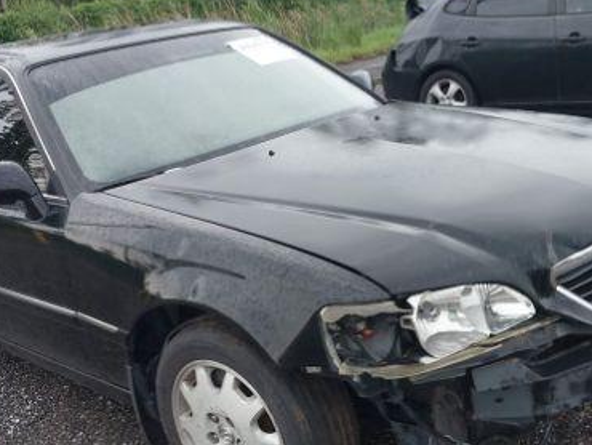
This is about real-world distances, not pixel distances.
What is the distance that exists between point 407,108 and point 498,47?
378 centimetres

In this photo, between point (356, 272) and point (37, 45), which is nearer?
point (356, 272)

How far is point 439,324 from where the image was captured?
7.90 feet

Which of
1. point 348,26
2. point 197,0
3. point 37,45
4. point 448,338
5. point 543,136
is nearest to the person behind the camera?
point 448,338

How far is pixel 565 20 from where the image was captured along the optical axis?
7308mm

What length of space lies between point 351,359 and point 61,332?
1.52m

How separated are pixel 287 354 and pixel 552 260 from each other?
794mm

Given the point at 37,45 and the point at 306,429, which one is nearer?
the point at 306,429

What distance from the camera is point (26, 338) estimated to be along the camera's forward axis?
3.72 metres

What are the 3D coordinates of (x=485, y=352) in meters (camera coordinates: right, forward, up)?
(0.51, 2.37, -0.35)

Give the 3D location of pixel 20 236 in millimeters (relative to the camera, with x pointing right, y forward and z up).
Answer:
(-1094, 3447, -54)

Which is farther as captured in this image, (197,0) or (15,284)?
(197,0)

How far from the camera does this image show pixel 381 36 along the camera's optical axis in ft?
62.1

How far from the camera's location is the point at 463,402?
244 cm

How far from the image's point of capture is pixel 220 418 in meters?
2.83

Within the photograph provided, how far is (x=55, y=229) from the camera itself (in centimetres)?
325

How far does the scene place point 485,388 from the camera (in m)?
2.39

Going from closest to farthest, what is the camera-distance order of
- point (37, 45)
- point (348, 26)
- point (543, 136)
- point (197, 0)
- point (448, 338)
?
point (448, 338), point (543, 136), point (37, 45), point (348, 26), point (197, 0)

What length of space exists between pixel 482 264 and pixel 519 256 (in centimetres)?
12

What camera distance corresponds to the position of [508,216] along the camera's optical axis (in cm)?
263

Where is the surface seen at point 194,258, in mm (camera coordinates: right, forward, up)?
(-318, 2739, -113)

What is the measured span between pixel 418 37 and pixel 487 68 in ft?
2.76

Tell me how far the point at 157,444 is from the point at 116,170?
1.04m
